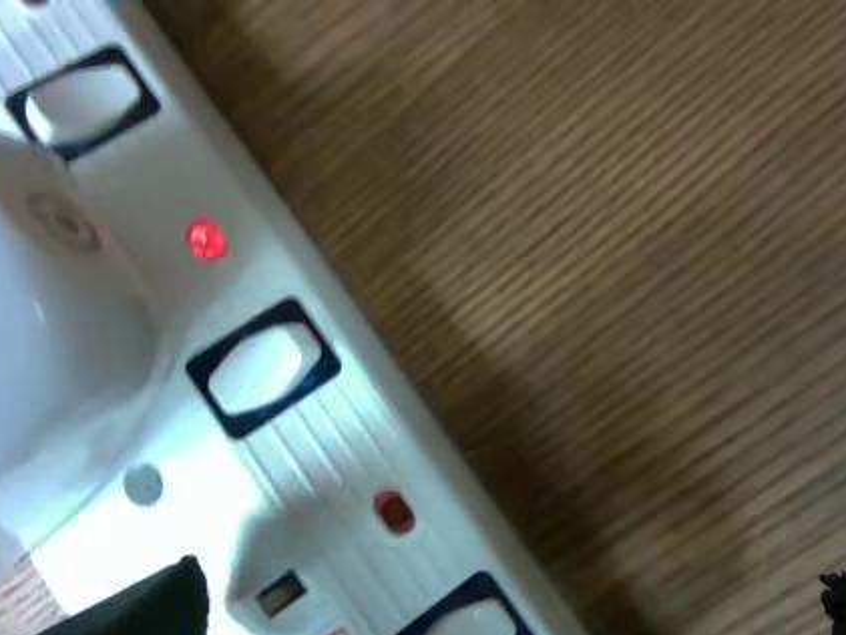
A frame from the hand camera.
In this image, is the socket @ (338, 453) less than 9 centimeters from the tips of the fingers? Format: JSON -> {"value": true}
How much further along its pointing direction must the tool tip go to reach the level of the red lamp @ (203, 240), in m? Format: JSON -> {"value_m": 0.034}
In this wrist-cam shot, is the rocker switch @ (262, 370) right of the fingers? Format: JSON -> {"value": false}
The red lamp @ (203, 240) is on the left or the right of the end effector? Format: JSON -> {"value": "left"}
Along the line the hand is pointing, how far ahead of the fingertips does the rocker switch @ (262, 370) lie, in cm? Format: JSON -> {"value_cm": 2.3}
